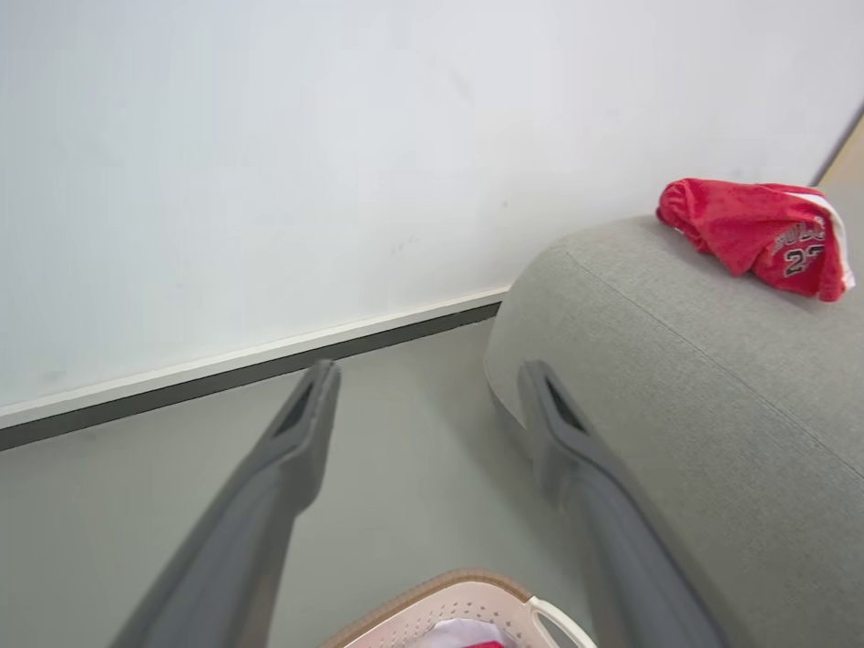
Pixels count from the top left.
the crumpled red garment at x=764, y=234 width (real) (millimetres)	86
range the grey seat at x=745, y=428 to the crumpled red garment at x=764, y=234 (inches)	7.4
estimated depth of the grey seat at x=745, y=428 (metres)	0.367
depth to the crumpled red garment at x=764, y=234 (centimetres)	41.1
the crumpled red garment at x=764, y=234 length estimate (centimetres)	18.6
